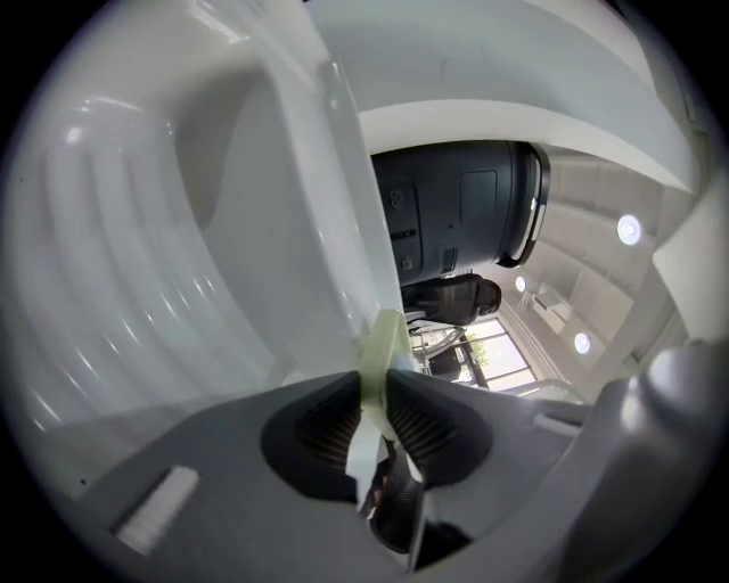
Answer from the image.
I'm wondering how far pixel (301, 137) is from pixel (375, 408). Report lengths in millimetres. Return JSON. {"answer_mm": 164}
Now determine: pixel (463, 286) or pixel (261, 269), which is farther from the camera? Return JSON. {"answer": "pixel (463, 286)"}
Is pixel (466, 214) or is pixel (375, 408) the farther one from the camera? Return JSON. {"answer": "pixel (466, 214)"}
